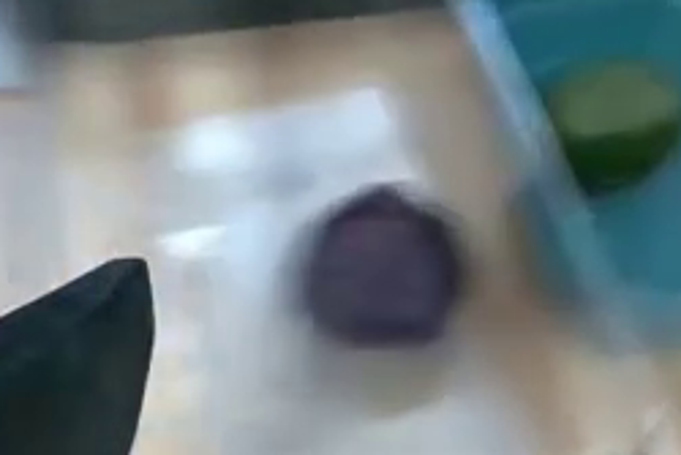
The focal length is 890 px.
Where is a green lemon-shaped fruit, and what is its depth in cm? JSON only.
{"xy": [619, 113], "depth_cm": 34.0}
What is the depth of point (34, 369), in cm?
7.7
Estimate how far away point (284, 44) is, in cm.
41.9
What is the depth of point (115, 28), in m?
0.405
